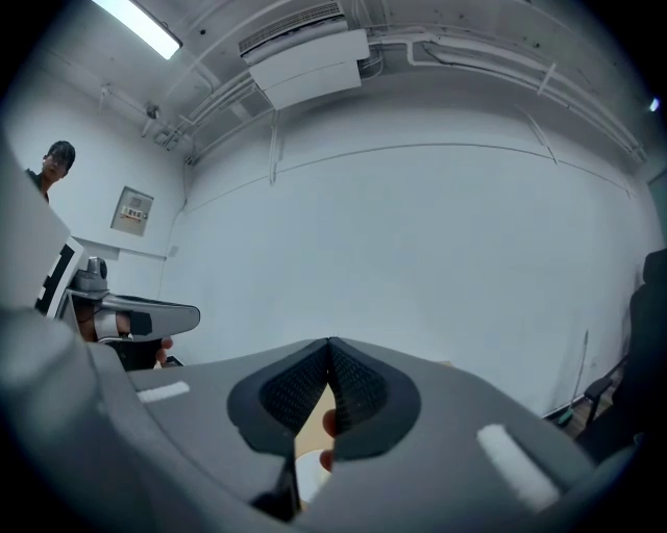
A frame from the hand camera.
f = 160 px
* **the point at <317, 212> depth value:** 984 millimeters
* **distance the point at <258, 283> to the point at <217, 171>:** 1552 millimeters
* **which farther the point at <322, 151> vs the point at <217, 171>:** The point at <217, 171>
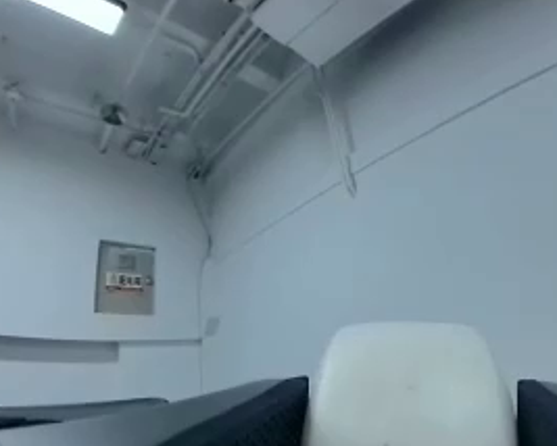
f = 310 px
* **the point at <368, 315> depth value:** 1376 millimeters
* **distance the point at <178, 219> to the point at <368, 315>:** 1945 millimeters
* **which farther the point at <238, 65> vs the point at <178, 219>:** The point at <178, 219>
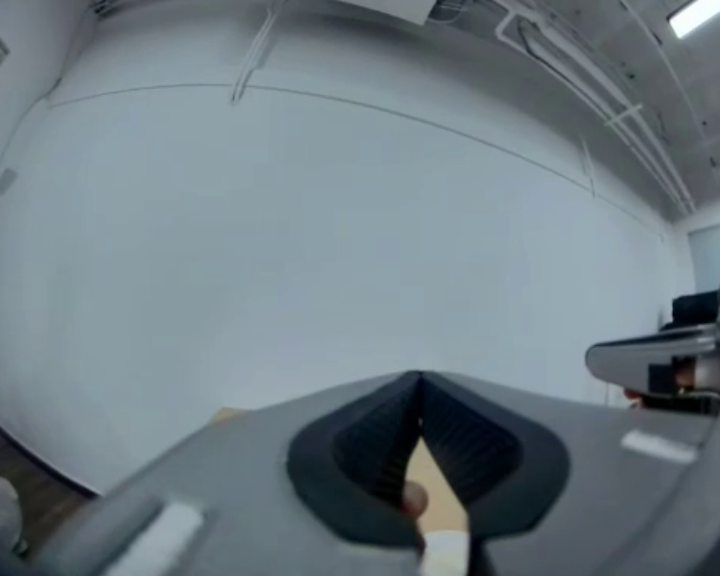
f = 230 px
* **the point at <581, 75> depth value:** 741 millimeters
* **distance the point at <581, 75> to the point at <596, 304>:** 1729 millimeters
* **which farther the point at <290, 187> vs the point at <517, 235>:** The point at <517, 235>
